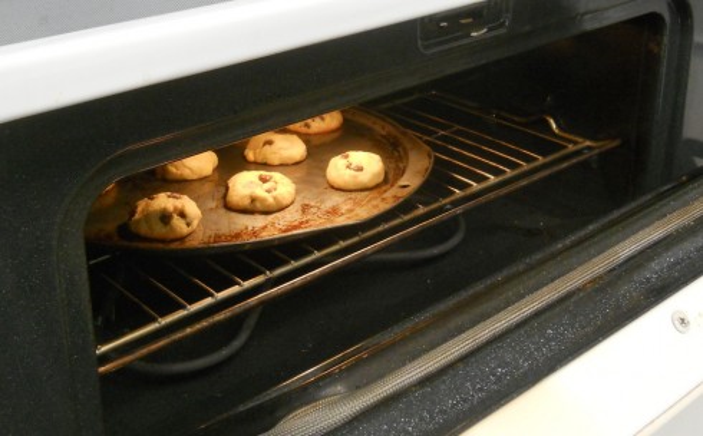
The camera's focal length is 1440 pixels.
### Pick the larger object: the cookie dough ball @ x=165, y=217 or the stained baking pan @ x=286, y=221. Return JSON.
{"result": "stained baking pan"}

